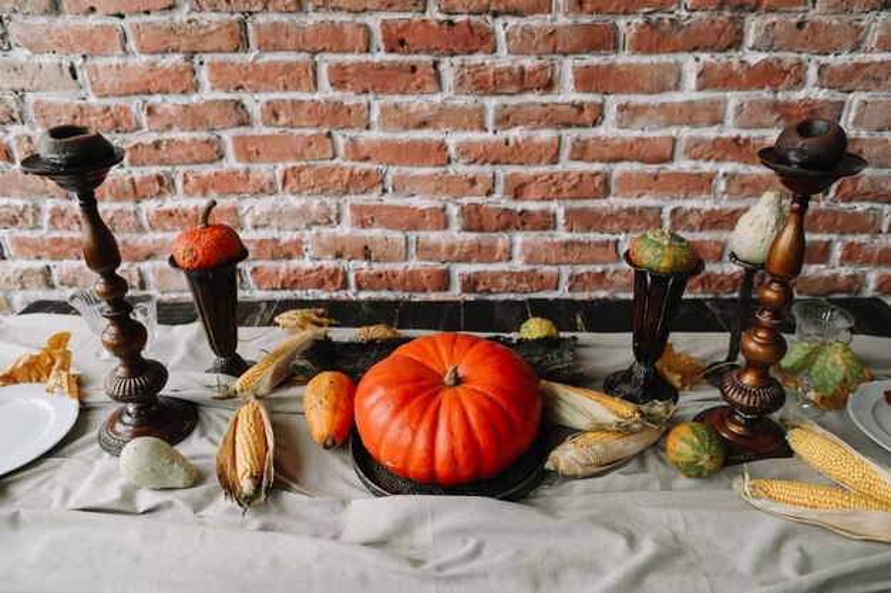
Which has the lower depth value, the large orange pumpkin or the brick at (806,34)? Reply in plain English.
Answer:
The large orange pumpkin and the brick at (806,34) differ in depth, and the closer of them is the large orange pumpkin.
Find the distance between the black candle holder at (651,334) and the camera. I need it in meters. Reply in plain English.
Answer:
In this image, the depth of the black candle holder at (651,334) is roughly 1.28 m.
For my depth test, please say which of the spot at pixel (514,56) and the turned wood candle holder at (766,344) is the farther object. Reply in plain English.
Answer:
Comparing how far the spot at pixel (514,56) and the turned wood candle holder at (766,344) are from the camera, the farther is the spot at pixel (514,56).
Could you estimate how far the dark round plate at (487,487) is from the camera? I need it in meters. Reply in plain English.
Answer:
Measured from the camera, the dark round plate at (487,487) is 1.16 m away.
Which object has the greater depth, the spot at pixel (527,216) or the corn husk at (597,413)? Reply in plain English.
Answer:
Seen from the camera, of the spot at pixel (527,216) and the corn husk at (597,413) the further one is the spot at pixel (527,216).
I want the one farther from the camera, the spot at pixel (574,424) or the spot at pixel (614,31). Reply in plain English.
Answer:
From the camera's viewpoint, the farther of the spot at pixel (574,424) and the spot at pixel (614,31) is the spot at pixel (614,31).
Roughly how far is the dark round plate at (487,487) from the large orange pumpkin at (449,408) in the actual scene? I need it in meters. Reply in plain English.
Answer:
The actual distance between the dark round plate at (487,487) and the large orange pumpkin at (449,408) is close to 0.12 m.
